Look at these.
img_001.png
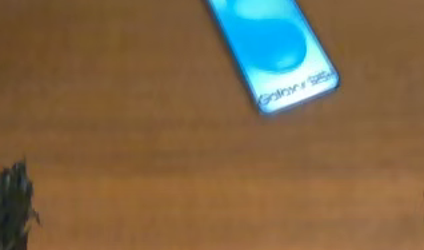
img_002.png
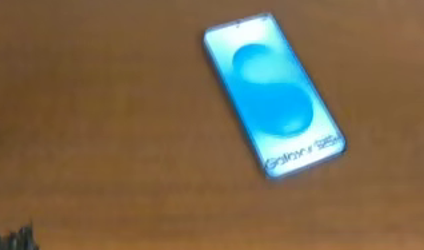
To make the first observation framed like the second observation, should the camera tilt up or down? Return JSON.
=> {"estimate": "up"}
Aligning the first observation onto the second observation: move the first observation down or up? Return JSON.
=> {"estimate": "down"}
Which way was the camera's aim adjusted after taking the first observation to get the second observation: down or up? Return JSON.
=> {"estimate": "up"}
